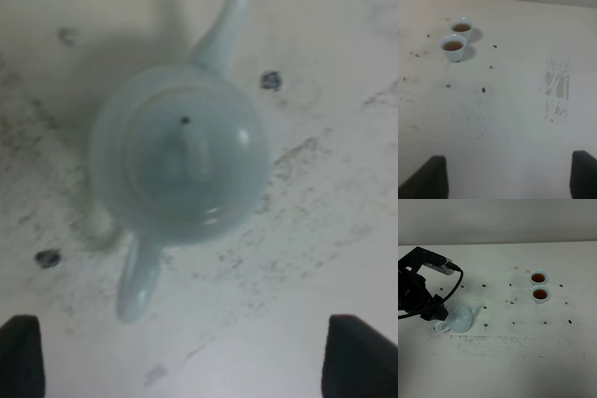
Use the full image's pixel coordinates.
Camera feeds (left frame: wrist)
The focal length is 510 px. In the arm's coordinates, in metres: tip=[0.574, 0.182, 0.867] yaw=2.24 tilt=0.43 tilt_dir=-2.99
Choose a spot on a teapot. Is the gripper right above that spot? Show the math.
Teapot: at (181, 157)
Where the gripper would land: (123, 260)
Error right in the picture: about 0.013 m
Error up in the picture: about 0.046 m
Picture right, in the arm's axes = (cos(yaw), sin(yaw)) = (cos(2.24), sin(2.24)) = (-0.620, 0.784)
Picture up, in the arm's axes = (-sin(yaw), cos(yaw)) = (-0.784, -0.620)
Move = error right * picture right + error up * picture up = 0.013 * (-0.620, 0.784) + 0.046 * (-0.784, -0.620) = (-0.044, -0.018) m
New position = tip + move = (0.574, 0.182) + (-0.044, -0.018) = (0.530, 0.164) m
Distance to move = sqrt((-0.044)^2 + (-0.018)^2) = 0.048 m
Lined up (within 0.02 m)? 0.048 >= 0.02, so no
